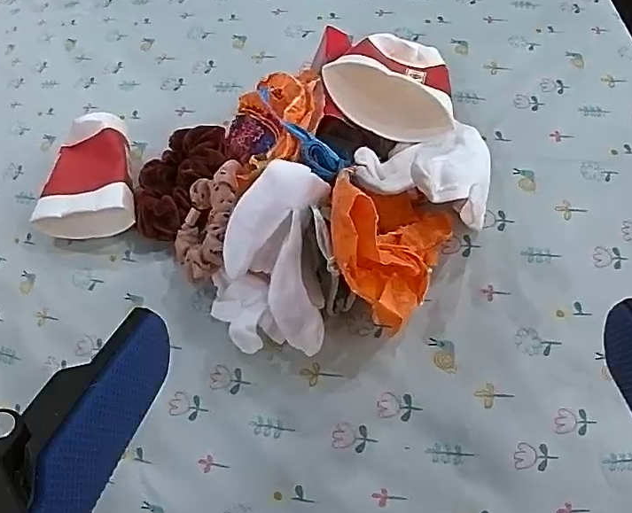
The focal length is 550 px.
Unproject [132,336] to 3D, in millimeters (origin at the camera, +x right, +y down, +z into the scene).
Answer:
(-37, 17, 107)

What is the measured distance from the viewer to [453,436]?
0.912 ft

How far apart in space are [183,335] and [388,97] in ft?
0.640

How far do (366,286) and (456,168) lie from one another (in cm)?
11.2

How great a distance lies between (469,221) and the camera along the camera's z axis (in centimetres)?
31.1

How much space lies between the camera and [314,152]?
31.4cm

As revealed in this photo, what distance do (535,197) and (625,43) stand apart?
189mm

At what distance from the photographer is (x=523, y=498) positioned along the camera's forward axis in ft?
0.837

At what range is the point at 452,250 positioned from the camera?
32.9cm

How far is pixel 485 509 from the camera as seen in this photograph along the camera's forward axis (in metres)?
0.256

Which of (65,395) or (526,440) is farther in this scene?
(526,440)

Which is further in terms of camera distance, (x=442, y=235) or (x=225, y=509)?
(x=442, y=235)

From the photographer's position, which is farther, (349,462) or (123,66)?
(123,66)

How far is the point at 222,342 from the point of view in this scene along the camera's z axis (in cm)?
32.4

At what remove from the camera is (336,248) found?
0.230 metres

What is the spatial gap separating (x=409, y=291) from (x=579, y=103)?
0.237 meters

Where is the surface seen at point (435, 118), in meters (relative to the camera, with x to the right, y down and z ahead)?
(0.075, -0.086, 0.329)

